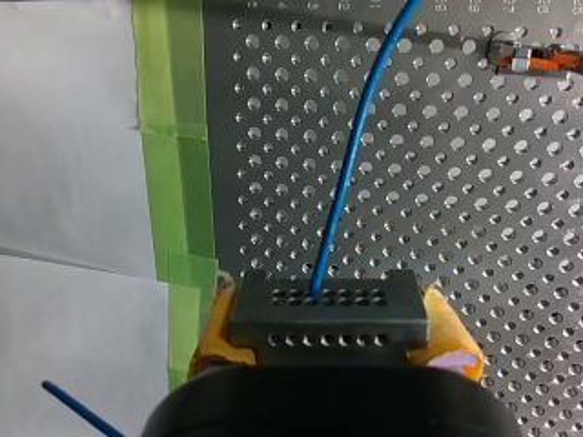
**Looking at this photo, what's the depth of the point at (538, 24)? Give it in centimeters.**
about 32.8cm

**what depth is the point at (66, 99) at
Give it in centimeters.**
about 41.3cm

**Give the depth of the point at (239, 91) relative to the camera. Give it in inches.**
about 15.0in

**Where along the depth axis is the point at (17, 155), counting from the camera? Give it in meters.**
about 0.439m

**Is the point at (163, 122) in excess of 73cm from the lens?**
no

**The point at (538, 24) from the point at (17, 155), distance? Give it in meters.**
about 0.383m

